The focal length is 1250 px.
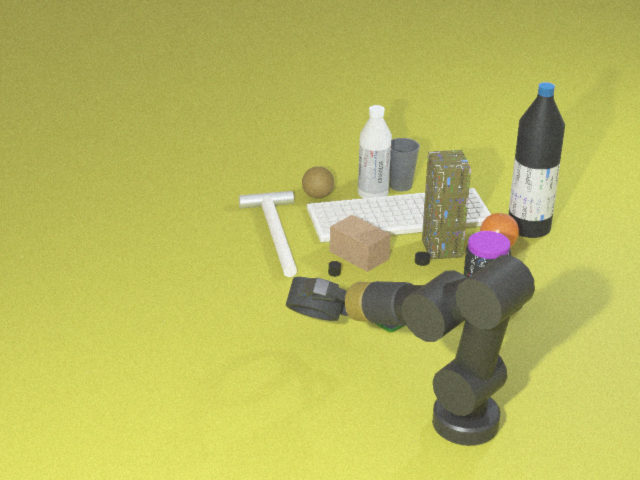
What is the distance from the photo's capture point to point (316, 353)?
7.084ft

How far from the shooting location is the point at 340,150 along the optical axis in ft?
9.130

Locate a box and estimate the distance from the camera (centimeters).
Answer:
[359,242], 235.8 centimeters

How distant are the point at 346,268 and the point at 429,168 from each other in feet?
0.807

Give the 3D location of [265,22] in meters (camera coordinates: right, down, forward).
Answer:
(-0.147, -0.589, 3.392)

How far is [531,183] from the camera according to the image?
7.952ft

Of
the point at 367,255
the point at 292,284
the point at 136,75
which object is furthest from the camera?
the point at 136,75

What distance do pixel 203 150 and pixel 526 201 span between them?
74.6cm

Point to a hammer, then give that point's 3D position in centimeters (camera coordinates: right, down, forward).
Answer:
(274,223), at (-9.0, -3.2, 246.9)

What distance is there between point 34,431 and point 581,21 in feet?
6.808

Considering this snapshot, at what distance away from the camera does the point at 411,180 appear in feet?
8.619

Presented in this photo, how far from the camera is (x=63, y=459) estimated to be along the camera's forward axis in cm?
192.3

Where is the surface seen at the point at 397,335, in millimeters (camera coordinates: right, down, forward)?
(136, 168, 2207)

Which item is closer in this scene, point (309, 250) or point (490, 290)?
point (490, 290)

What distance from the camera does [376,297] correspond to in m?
1.974

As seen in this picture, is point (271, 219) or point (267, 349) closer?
point (267, 349)

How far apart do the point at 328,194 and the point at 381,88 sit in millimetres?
558

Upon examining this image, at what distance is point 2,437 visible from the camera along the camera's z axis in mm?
1963

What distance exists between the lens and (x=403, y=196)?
258.3 centimetres
